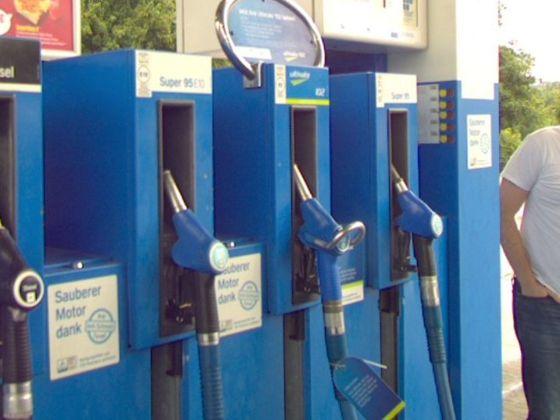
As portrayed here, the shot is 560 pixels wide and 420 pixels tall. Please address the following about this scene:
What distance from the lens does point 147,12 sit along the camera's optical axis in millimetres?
1600

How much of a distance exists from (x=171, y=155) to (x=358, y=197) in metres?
20.8

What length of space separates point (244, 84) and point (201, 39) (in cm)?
22

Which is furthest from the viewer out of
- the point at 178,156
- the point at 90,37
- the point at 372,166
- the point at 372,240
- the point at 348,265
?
the point at 372,166

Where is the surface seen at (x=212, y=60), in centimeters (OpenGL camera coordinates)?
(-13, 29, -153)

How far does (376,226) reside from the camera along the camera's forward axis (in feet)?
47.3

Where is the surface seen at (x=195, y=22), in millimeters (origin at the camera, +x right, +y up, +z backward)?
(-167, 365, -1538)

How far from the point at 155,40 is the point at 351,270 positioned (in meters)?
8.23

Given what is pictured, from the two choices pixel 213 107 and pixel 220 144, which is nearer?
pixel 213 107

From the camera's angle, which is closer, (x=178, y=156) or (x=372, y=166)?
(x=178, y=156)

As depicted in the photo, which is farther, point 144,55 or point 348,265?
point 348,265

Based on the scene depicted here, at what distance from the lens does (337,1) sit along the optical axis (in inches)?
70.3

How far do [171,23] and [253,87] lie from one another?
0.25 metres

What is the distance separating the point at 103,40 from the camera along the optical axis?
1.58 m

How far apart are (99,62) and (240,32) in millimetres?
318

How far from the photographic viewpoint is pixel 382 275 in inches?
368

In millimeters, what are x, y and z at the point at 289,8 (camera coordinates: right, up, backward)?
(23, 479, -1911)

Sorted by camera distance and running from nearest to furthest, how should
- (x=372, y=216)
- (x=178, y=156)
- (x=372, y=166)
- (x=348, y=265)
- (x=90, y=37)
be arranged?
(x=90, y=37) → (x=178, y=156) → (x=348, y=265) → (x=372, y=216) → (x=372, y=166)

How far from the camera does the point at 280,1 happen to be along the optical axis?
1934 mm

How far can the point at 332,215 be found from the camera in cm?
1662

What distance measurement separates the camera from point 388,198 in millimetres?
22440

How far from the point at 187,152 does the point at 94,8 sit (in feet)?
1.60

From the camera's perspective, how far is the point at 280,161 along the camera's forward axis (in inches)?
88.6
